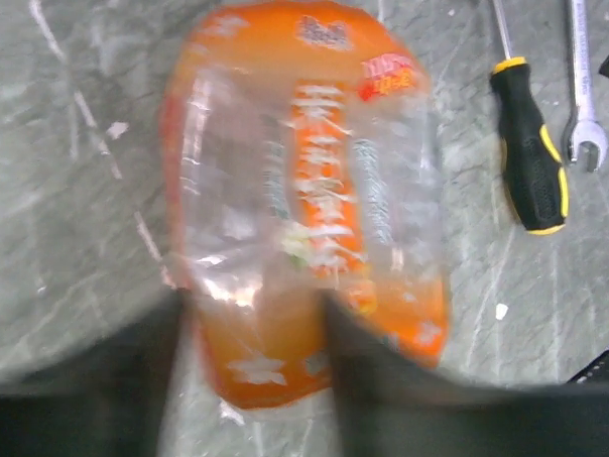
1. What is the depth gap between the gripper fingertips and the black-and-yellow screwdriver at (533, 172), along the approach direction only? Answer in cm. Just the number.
10.8
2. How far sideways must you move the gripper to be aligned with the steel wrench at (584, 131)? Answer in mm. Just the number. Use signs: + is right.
+212
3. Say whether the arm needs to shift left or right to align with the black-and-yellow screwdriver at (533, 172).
right
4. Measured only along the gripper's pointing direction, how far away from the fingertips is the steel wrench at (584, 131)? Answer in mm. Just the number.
159
